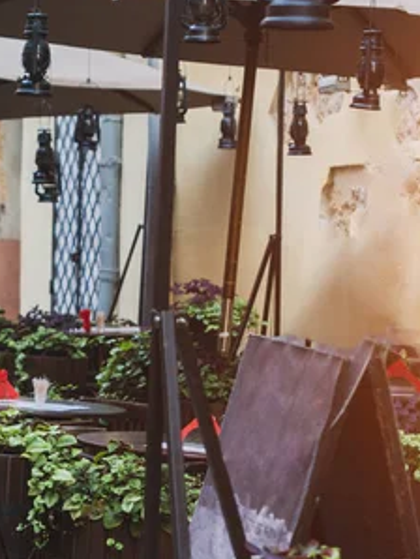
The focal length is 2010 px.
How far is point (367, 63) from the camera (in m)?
8.195
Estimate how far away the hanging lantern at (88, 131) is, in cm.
1424.2
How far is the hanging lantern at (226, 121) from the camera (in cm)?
1498.4
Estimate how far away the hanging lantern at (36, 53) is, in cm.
825.0
